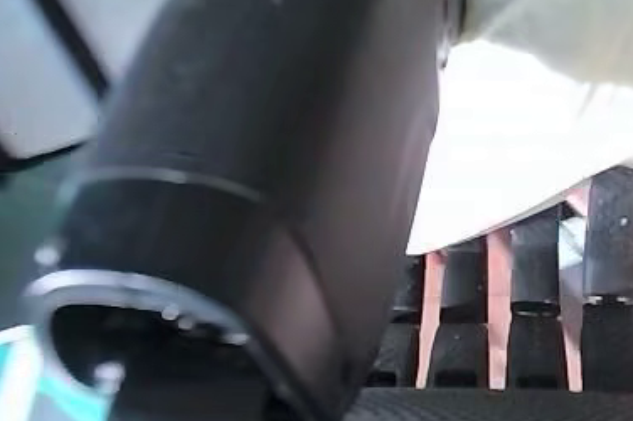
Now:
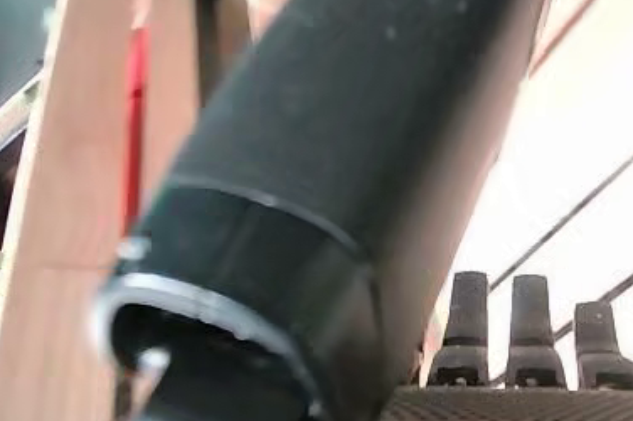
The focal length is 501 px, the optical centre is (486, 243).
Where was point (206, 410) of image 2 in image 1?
on the gripper
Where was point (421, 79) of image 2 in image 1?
moved
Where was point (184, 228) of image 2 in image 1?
on the gripper
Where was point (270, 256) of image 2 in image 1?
on the gripper
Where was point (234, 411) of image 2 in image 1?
on the gripper
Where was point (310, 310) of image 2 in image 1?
on the gripper
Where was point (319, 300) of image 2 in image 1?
on the gripper
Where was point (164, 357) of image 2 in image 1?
on the gripper
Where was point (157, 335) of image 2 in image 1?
on the gripper
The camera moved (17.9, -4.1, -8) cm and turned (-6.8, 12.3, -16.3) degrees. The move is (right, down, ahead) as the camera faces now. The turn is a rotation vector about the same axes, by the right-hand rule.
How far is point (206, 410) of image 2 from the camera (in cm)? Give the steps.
In image 1: it moves with the camera, so can't triangulate
Depth ≈ 5.0 cm
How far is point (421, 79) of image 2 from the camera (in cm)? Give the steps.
In image 1: it moved, so can't triangulate
Depth ≈ 6.6 cm
